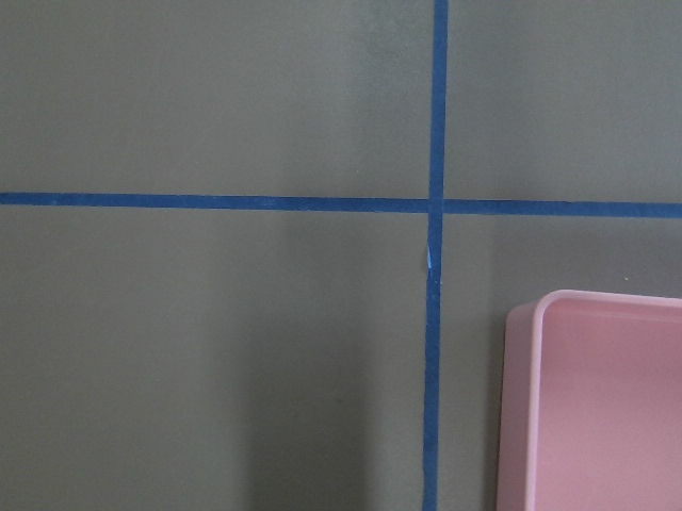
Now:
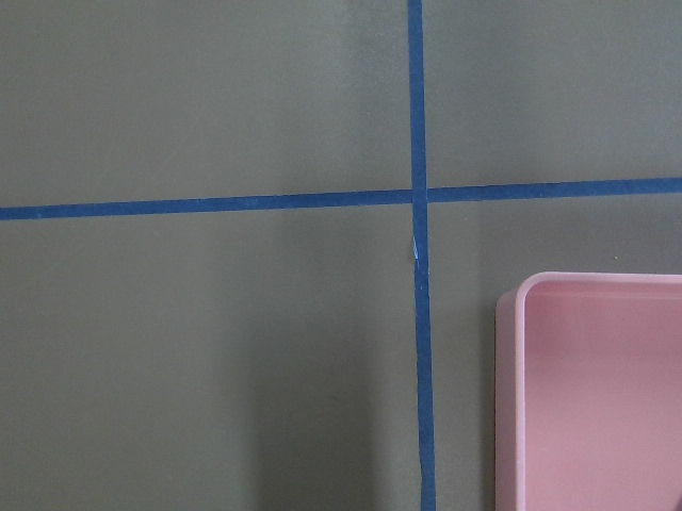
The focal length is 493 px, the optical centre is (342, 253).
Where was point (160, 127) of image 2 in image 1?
[181, 122]
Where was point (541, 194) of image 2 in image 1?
[556, 211]
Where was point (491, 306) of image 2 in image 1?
[501, 318]
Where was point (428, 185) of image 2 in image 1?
[445, 196]
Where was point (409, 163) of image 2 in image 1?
[427, 173]
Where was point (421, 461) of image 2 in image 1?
[423, 469]
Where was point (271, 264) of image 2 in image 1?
[284, 265]
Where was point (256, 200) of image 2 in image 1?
[273, 201]
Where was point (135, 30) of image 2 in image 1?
[162, 25]
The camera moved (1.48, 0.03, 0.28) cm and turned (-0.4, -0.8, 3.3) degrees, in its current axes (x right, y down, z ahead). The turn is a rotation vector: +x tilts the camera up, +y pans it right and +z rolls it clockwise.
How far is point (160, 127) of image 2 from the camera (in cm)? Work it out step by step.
Same point in image 1: (181, 122)
Lens distortion: small
With the camera's turn undone = (181, 122) rotated by (0.4, 0.8, -3.3) degrees = (181, 128)
Disparity in x = 181 - 160 = 21 px
Pixels from centre = 181 - 342 = -161 px
Depth = (focal length * move right - pixels from centre * move ahead) / disparity = (493 * 1.48 - (-161) * 0.28) / 21 = (729.64 - (-45.08)) / 21 = 774.72 / 21 = 36.9 cm
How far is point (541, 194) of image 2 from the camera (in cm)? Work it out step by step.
Same point in image 1: (556, 211)
Lens distortion: small
With the camera's turn undone = (556, 211) rotated by (0.4, 0.8, -3.3) degrees = (561, 195)
Disparity in x = 561 - 541 = 20 px
Pixels from centre = 561 - 342 = 219 px
Depth = (focal length * move right - pixels from centre * move ahead) / disparity = (493 * 1.48 - 219 * 0.28) / 20 = (729.64 - 61.32) / 20 = 668.32 / 20 = 33.4 cm
